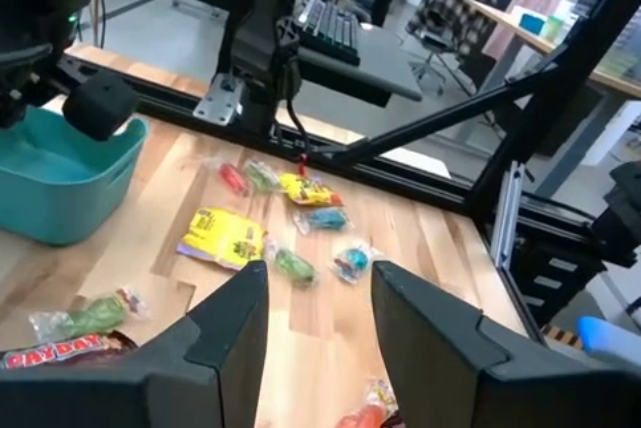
### To move the yellow packet at column 223, row 238 onto the spot where the teal plastic bin at column 71, row 193 is, which way and how far in camera left/right, up/down and forward/back?
Options: 10.2cm right, 4.3cm down, 10.7cm back | 10.2cm left, 4.3cm up, 10.7cm back | 10.2cm right, 4.3cm up, 10.7cm back | 10.2cm left, 4.3cm down, 10.7cm back
10.2cm left, 4.3cm up, 10.7cm back

### Robot gripper fingers open to 13cm: is the yellow packet narrow enough to fit between them?
Options: No | Yes
Yes

